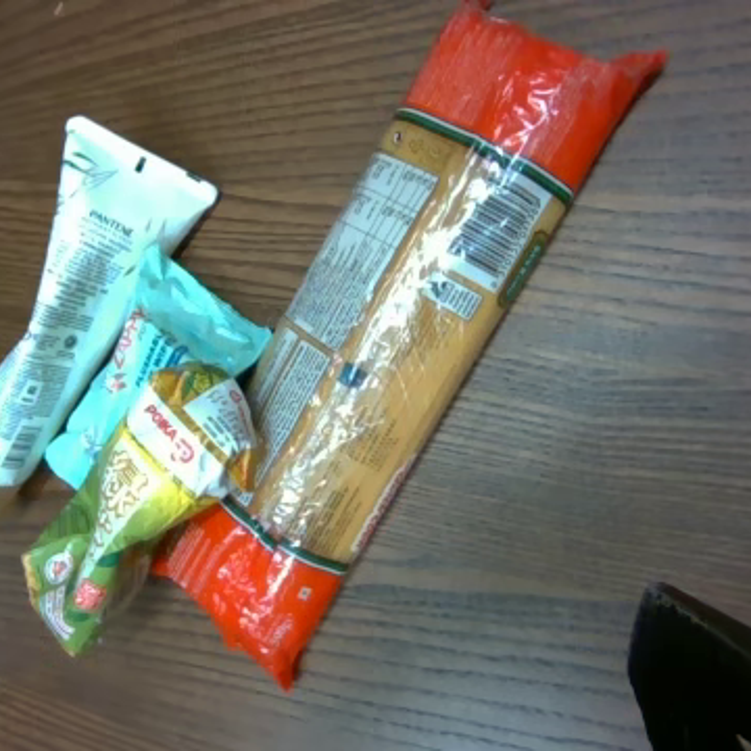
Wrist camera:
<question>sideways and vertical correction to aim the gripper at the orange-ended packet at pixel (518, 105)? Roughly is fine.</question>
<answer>Translate 82 millimetres to the right and 57 millimetres up.</answer>
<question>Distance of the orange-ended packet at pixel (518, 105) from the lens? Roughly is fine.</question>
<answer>I'd estimate 257 millimetres.</answer>
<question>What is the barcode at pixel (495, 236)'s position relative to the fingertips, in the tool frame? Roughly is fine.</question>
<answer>Go 75 millimetres to the right, 10 millimetres up and 191 millimetres forward.</answer>
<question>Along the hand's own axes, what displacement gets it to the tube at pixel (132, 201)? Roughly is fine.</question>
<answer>Travel 83 millimetres to the left, 11 millimetres up and 258 millimetres forward.</answer>
